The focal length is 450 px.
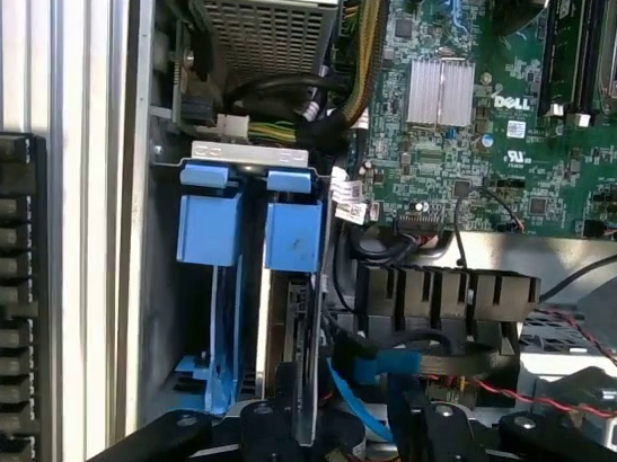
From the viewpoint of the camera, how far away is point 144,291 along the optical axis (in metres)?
0.162

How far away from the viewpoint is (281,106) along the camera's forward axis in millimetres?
300

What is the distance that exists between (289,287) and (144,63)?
99mm

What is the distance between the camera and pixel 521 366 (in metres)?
0.248

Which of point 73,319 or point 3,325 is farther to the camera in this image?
point 73,319

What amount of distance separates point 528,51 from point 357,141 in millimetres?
160

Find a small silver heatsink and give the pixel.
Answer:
[440, 90]

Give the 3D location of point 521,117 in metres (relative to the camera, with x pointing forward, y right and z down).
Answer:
(0.317, 0.153, -0.081)

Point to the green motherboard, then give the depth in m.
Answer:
(513, 134), 0.317 m

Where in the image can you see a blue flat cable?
[353,402]

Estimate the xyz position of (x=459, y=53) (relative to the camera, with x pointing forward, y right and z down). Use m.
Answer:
(0.311, 0.106, -0.124)

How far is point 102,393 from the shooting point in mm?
334

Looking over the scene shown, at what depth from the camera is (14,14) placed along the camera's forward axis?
31.3 cm

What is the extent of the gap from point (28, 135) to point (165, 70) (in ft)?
0.592

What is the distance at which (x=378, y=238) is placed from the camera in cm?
32.4

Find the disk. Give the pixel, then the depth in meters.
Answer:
(294, 236), 0.175 meters

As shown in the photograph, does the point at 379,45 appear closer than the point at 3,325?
Yes

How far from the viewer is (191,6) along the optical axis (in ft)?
0.560

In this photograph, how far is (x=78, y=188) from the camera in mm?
323

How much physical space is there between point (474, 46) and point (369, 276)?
0.188m

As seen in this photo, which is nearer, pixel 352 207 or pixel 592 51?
pixel 352 207
